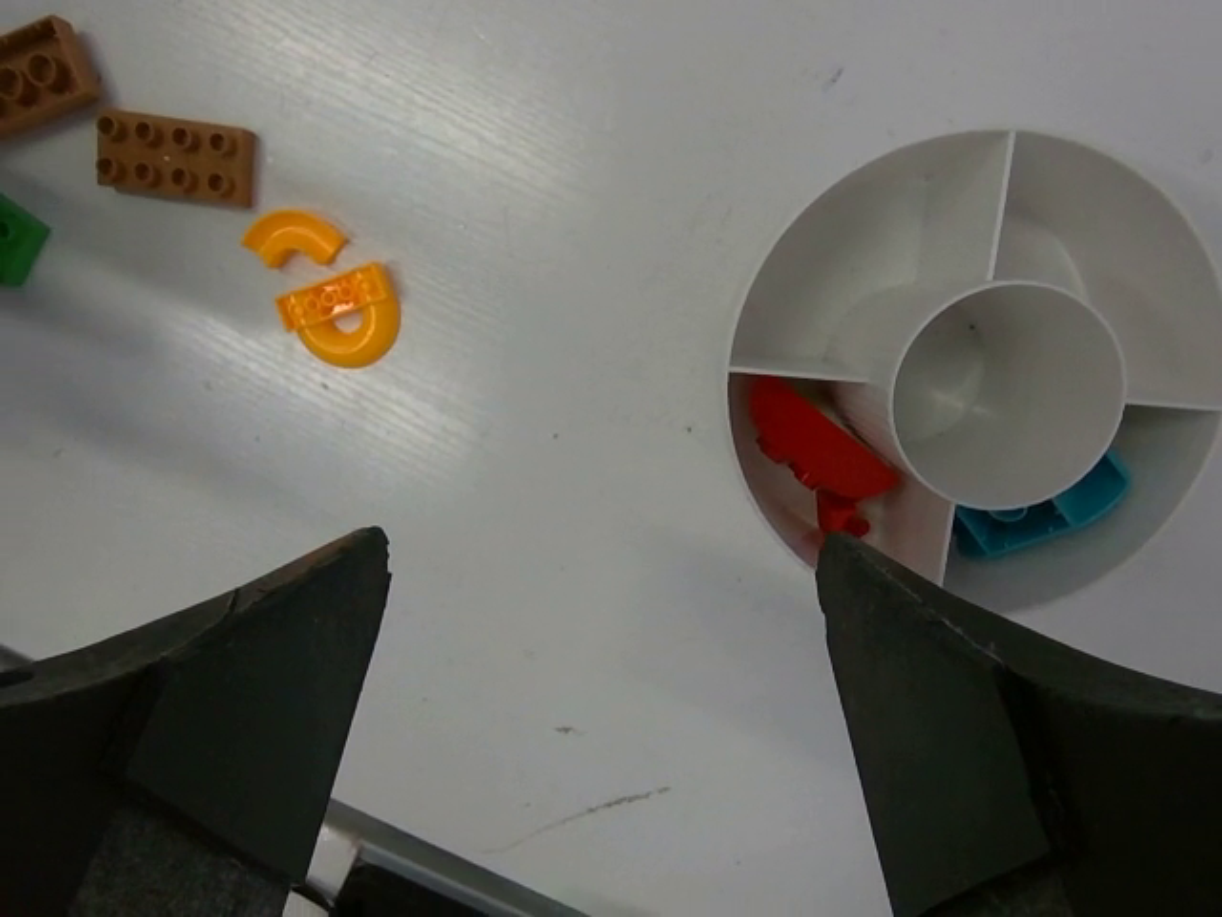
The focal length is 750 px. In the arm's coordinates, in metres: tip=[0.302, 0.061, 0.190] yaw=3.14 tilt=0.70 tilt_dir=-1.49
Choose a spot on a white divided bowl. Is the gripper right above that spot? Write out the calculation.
White divided bowl: pixel (999, 300)
Where the gripper would land: (648, 424)
Offset right in the image ≈ 0.104 m
Offset up in the image ≈ 0.050 m
Image right, in the arm's axes = (cos(yaw), sin(yaw)) = (cos(3.14), sin(3.14)) = (-1.000, 0.002)
Image up, in the arm's axes = (-sin(yaw), cos(yaw)) = (-0.002, -1.000)
Move = offset right × image right + offset up × image up = 0.104 × (-1.000, 0.002) + 0.050 × (-0.002, -1.000) = (-0.104, -0.050) m
Goal = tip + move = (0.302, 0.061) + (-0.104, -0.050) = (0.198, 0.011) m
Distance to move = √((-0.104)² + (-0.050)²) = 0.115 m
Lined up (within 0.02 m)? 0.115 ≥ 0.02, so no
